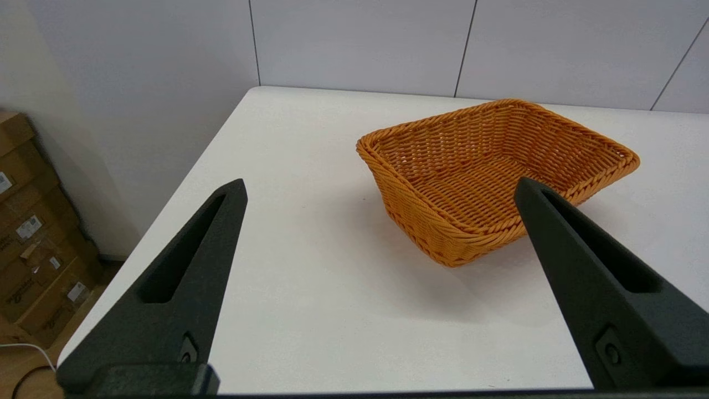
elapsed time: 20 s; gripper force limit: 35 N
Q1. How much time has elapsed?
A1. 20 s

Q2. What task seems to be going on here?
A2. It isn't clear, but the open gripper over a table with an empty basket suggests a pick-and-place task may be about to start.

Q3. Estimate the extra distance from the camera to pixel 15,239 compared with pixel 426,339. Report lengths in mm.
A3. 571 mm.

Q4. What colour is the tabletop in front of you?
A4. White

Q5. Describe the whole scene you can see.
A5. Your two dark gripper fingers are open over a white table, with an empty orange-brown woven basket towards the right. Pale panelled walls stand behind the table. On the left, cardboard boxes are stacked on the floor, with cables lying nearby.

